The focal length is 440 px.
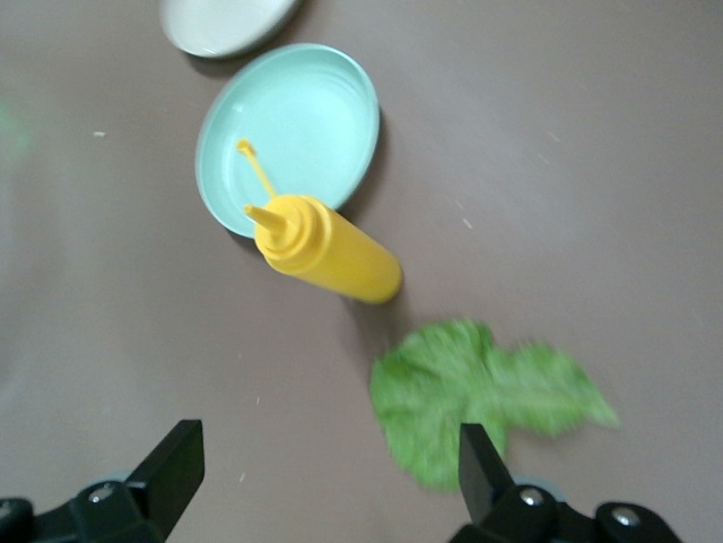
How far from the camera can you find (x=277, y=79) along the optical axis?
45.2 cm

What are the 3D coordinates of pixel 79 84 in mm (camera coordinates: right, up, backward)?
(-400, 265, -608)

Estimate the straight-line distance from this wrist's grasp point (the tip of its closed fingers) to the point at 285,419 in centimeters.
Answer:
23.7

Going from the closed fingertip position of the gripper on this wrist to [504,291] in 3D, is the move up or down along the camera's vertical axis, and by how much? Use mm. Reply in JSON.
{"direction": "up", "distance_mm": 46}

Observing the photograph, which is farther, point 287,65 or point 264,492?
point 287,65

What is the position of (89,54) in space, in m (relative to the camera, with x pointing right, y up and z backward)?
(-0.389, 0.310, -0.613)

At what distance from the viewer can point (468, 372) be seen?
0.32m

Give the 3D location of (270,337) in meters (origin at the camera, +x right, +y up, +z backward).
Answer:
(-0.087, -0.060, -0.406)

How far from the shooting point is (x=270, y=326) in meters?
0.41

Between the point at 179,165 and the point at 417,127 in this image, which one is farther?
the point at 179,165

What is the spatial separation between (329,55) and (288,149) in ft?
0.32

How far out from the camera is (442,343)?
32.3 centimetres

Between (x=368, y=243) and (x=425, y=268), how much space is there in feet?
0.25

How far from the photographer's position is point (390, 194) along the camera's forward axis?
1.277ft

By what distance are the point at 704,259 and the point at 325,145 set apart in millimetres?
316

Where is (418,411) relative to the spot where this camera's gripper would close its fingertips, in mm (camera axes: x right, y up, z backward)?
(52, -45, -168)

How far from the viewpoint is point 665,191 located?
0.31 meters

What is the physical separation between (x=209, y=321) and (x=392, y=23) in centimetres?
34.6

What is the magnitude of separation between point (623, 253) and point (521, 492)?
260 millimetres

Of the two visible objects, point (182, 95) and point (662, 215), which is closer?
point (662, 215)

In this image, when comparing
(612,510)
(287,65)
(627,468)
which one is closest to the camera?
(612,510)

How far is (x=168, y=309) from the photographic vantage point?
460 millimetres

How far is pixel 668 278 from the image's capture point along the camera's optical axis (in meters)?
0.30

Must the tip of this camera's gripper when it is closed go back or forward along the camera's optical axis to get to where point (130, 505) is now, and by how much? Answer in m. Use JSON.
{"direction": "back", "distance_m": 0.061}

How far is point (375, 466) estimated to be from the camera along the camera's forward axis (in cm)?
34.5

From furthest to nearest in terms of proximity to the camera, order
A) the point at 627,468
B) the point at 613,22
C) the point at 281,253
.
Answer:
the point at 613,22 > the point at 627,468 > the point at 281,253

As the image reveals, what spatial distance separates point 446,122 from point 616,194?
0.489ft
